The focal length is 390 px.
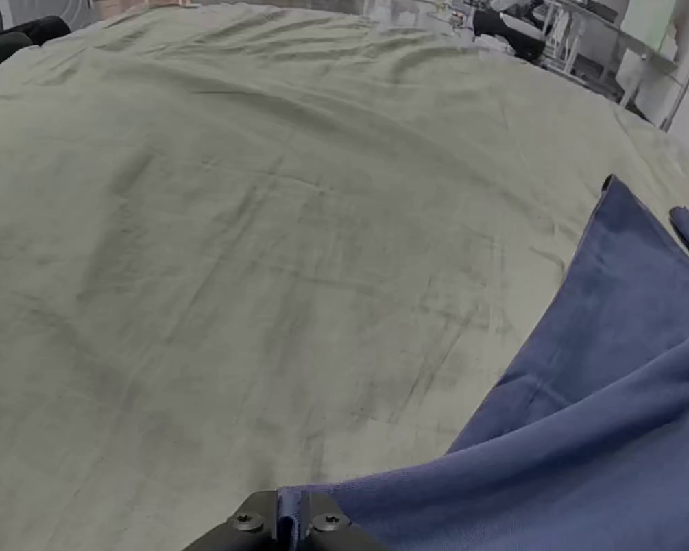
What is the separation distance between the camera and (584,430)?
0.139m

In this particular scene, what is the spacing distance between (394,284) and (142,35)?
648 millimetres

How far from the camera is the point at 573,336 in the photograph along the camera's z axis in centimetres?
19.8

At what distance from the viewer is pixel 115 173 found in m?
0.242

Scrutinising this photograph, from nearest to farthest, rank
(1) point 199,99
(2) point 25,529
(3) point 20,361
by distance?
1. (2) point 25,529
2. (3) point 20,361
3. (1) point 199,99

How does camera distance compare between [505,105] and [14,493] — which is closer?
[14,493]

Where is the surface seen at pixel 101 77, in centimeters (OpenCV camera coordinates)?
(-28.1, -25.4, 37.6)

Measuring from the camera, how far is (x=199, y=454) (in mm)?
130

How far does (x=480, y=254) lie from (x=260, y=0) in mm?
4574

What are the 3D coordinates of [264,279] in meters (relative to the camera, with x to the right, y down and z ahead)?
(-0.040, 0.002, 0.193)

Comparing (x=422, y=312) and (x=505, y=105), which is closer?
(x=422, y=312)

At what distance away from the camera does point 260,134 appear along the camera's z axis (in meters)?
0.294

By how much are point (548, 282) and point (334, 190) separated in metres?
0.149

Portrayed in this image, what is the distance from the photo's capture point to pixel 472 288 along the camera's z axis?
0.699 ft

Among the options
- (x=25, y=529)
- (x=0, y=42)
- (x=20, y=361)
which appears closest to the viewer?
(x=25, y=529)

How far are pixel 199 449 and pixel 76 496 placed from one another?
0.055 m

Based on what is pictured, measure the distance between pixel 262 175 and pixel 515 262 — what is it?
0.174 m

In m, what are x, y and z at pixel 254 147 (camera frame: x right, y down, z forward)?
(-0.065, -0.098, 0.280)

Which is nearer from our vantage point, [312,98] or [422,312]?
[422,312]

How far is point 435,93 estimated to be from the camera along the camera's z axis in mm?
427

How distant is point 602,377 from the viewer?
180 millimetres

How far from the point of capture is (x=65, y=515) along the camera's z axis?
0.101 metres

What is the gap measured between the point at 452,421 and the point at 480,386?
0.98 inches
